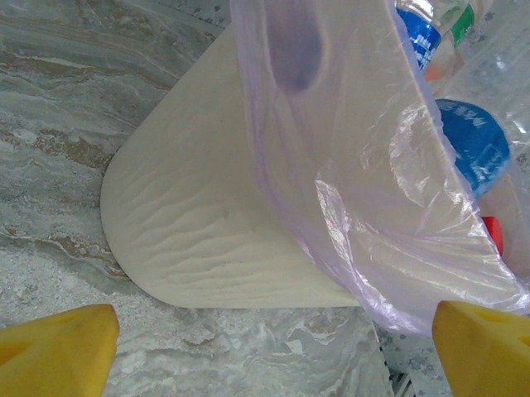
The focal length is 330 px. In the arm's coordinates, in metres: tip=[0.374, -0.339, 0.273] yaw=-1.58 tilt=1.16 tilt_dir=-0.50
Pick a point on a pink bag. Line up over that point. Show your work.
Pink bag: at (356, 174)
Where the gripper would land: (31, 351)
Error right in the picture ≈ 0.019 m
Error up in the picture ≈ 0.048 m
Picture right, in the arm's axes = (cos(yaw), sin(yaw)) = (cos(-1.58), sin(-1.58)) = (-0.009, -1.000)
Picture up, in the arm's axes = (-sin(yaw), cos(yaw)) = (1.000, -0.009)
Move = error right × picture right + error up × picture up = 0.019 × (-0.009, -1.000) + 0.048 × (1.000, -0.009) = (0.048, -0.019) m
New position = tip + move = (0.374, -0.339) + (0.048, -0.019) = (0.422, -0.358) m
Distance to move = √(0.048² + (-0.019)²) = 0.052 m
Lined up to begin with (within 0.02 m)? 0.052 ≥ 0.02, so no
